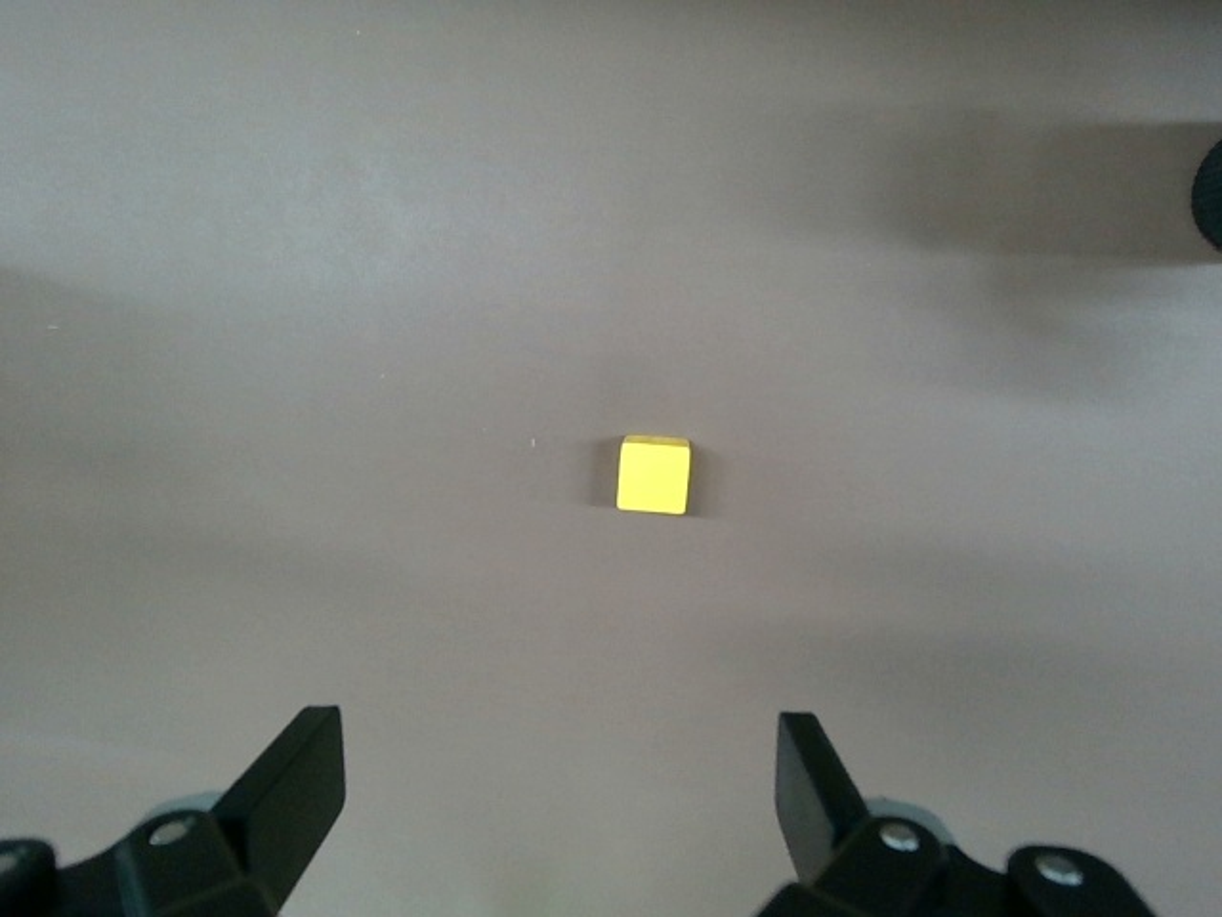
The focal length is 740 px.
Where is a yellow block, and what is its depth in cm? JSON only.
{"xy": [655, 463], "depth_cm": 53.5}
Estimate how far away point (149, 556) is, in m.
0.626
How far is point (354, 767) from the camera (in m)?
0.641
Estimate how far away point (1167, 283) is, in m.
0.529
